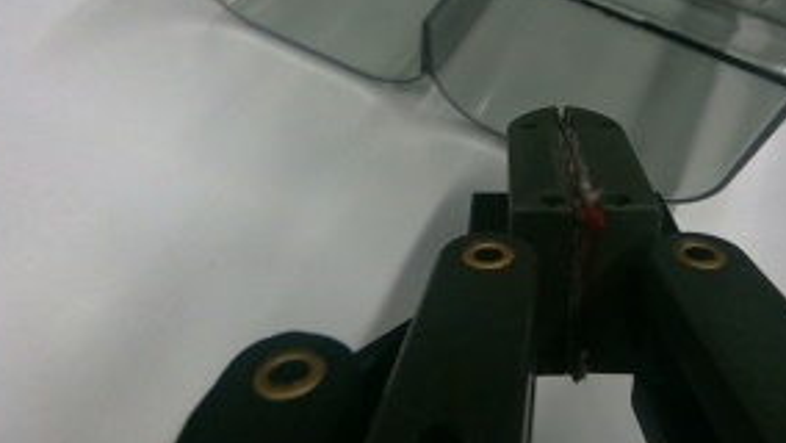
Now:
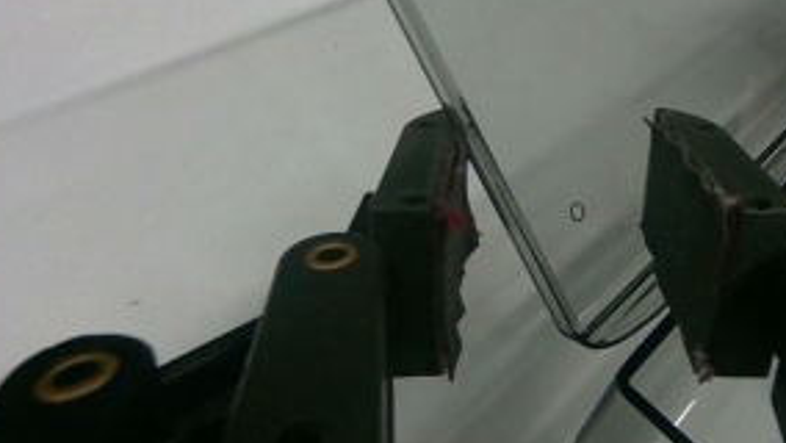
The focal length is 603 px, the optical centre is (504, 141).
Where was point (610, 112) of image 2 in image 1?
out of view
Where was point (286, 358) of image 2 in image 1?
on the gripper
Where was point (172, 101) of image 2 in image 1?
out of view
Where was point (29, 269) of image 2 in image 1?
out of view
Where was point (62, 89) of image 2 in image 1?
out of view
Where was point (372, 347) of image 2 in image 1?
on the gripper
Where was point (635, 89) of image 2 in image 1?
out of view
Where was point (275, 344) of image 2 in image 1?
on the gripper
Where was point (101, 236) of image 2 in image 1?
out of view
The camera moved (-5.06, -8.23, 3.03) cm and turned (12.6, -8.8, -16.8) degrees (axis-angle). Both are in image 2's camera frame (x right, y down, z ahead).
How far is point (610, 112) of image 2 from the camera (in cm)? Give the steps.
Same point in image 1: out of view, so can't triangulate
Depth by eye ≈ 12.7 cm
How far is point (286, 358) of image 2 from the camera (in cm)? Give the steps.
Same point in image 1: it moves with the camera, so can't triangulate
Depth by eye ≈ 5.7 cm
